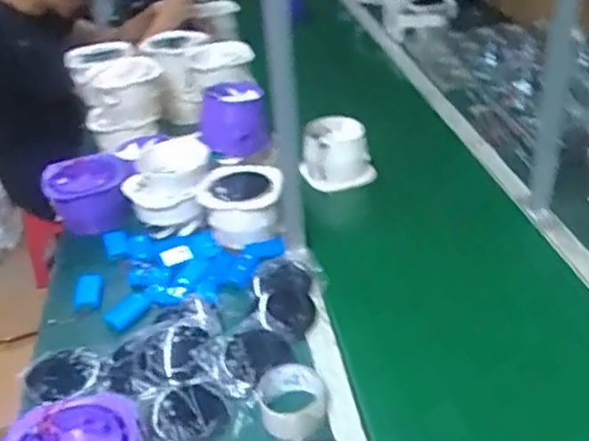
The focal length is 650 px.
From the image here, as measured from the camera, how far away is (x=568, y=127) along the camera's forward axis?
4.041 feet

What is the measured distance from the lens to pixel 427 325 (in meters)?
1.205

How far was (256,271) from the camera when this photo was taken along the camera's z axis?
42.54 inches

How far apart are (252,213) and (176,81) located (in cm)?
49.6

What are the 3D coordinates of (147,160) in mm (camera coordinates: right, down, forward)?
(-264, -108, 1184)

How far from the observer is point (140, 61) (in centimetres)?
146.4

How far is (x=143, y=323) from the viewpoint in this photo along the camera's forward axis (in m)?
0.993

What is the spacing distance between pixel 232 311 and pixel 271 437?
252 mm

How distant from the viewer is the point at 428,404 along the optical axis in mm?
1129

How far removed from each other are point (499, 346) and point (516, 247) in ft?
0.549

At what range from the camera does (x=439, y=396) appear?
1.128 m

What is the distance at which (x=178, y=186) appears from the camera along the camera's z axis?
1.170 metres

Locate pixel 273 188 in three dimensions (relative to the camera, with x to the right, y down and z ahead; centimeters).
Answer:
(-3.7, -5.7, 116.1)

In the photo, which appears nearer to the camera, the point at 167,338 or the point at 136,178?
the point at 167,338

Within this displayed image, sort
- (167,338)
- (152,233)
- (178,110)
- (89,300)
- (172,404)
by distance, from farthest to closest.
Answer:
1. (178,110)
2. (152,233)
3. (89,300)
4. (167,338)
5. (172,404)

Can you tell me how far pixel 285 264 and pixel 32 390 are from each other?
1.368 feet

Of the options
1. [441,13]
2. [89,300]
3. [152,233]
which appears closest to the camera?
[89,300]

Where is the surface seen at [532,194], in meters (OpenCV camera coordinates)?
(0.448, -0.049, 1.212)

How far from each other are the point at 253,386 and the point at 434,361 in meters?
0.431

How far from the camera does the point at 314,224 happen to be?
51.43 inches

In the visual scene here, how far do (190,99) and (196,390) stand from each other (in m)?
0.827

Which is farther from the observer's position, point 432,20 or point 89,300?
point 432,20

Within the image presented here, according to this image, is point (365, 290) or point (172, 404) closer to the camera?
point (172, 404)
